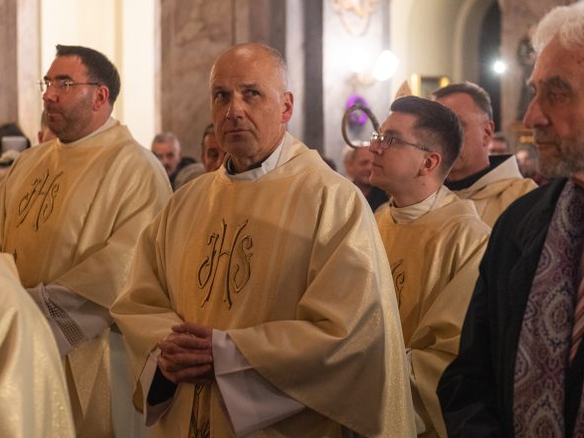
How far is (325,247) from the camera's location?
3.60m

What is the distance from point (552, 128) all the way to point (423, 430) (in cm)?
160

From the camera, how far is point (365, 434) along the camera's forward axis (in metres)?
3.50

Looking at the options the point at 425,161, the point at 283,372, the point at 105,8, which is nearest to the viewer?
the point at 283,372

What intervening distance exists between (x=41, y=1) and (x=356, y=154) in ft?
23.7

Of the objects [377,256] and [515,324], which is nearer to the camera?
[515,324]

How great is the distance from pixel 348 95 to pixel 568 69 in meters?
8.14

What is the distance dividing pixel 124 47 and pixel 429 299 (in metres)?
11.6

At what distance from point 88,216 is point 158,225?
3.74 ft

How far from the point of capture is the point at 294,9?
393 inches

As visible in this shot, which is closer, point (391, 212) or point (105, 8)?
point (391, 212)

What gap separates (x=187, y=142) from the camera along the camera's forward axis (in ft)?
32.5

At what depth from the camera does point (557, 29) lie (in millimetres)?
2785

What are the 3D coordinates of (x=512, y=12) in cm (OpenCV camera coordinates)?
(223, -209, 1143)

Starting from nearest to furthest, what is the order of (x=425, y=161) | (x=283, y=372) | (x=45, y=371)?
(x=45, y=371) → (x=283, y=372) → (x=425, y=161)

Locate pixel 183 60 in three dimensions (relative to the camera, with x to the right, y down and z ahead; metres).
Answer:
(-0.94, -1.38, 9.88)

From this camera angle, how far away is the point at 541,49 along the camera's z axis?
2.84 metres

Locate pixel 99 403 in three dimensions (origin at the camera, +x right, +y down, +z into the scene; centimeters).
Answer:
(-86, 83, 510)

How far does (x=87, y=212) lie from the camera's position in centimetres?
513

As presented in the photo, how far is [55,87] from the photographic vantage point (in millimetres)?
5288

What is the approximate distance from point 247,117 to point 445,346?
3.44ft

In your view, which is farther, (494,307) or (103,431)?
(103,431)

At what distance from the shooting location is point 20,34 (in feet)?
30.2
